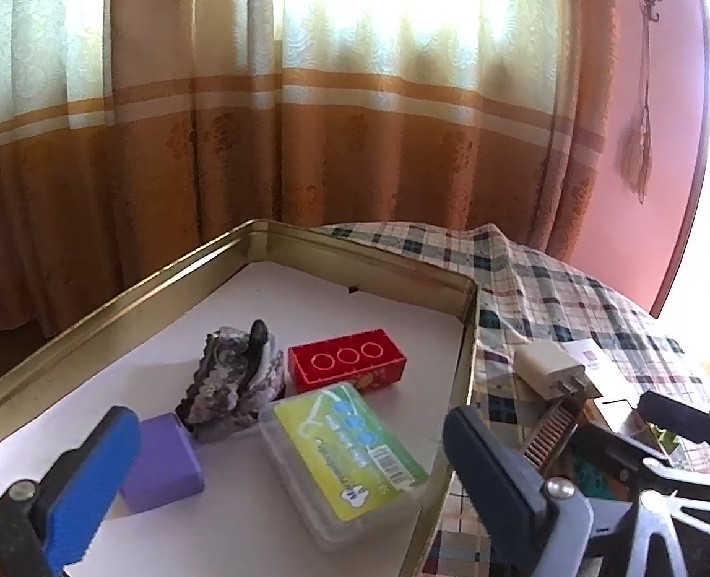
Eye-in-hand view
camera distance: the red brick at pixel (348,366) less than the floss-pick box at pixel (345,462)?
no

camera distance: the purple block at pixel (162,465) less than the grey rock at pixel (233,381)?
yes

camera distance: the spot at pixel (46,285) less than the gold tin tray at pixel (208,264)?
no

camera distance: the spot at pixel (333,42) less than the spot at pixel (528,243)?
yes

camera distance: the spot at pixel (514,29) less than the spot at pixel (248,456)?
no

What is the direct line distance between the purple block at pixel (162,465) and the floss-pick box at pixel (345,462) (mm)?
78

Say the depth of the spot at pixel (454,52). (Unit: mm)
549

